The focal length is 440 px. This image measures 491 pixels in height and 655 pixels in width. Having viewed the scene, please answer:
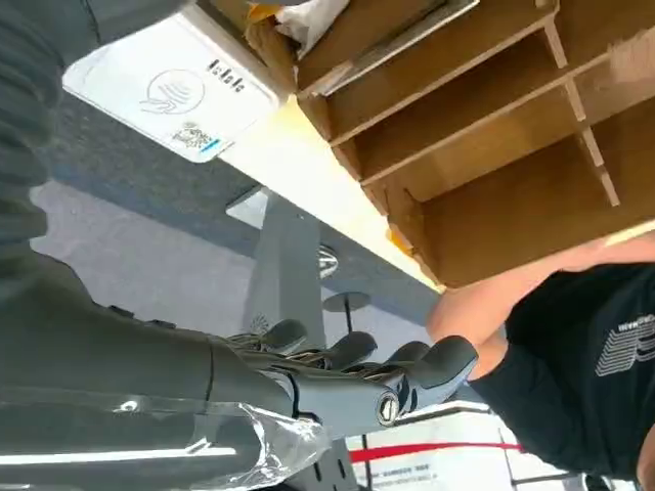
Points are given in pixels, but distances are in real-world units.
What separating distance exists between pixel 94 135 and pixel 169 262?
75.4cm

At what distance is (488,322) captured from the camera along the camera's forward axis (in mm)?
583

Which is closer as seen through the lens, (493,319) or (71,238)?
(493,319)

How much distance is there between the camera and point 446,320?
0.604 metres

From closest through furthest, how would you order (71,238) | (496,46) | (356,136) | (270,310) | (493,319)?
(496,46) → (356,136) → (493,319) → (270,310) → (71,238)

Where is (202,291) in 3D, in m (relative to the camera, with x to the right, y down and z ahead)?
(-0.619, 0.226, 2.217)

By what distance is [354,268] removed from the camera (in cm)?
218.3

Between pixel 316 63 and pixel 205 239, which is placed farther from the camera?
pixel 205 239

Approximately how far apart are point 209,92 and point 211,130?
0.095ft

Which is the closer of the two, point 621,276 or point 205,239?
point 621,276

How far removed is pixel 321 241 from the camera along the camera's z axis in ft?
6.357

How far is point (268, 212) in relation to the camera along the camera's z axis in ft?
5.005

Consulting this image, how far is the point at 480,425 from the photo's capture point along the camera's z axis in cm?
496.5

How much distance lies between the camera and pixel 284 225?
1.460 m

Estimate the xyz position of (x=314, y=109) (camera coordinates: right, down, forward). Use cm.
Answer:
(-0.6, -6.5, 21.2)

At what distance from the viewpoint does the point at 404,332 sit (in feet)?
10.271

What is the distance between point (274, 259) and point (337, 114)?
1.194 meters

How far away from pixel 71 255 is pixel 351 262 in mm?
1191

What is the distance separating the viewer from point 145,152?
1.369 m

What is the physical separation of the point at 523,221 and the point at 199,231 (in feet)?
5.377

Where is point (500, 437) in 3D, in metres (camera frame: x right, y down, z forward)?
(2.063, 2.283, 5.147)

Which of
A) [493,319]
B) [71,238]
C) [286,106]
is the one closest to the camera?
[286,106]

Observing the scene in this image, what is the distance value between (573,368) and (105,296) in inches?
80.57
